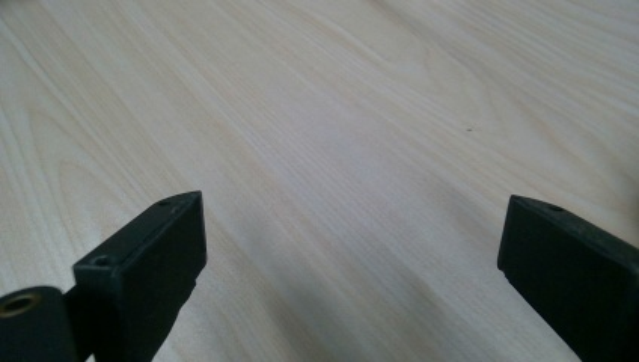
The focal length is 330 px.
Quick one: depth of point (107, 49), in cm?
Roughly 18.8 cm.

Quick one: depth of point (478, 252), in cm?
Roughly 13.3 cm.

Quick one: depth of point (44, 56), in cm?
Roughly 18.6 cm.

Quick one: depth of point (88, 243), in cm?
Roughly 13.6 cm.

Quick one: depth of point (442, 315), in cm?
Roughly 12.2 cm.

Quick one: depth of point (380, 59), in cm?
Roughly 18.3 cm.

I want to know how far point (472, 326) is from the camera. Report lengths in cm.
Roughly 12.0 cm.

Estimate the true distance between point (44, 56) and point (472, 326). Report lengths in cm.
Roughly 25.6 cm.

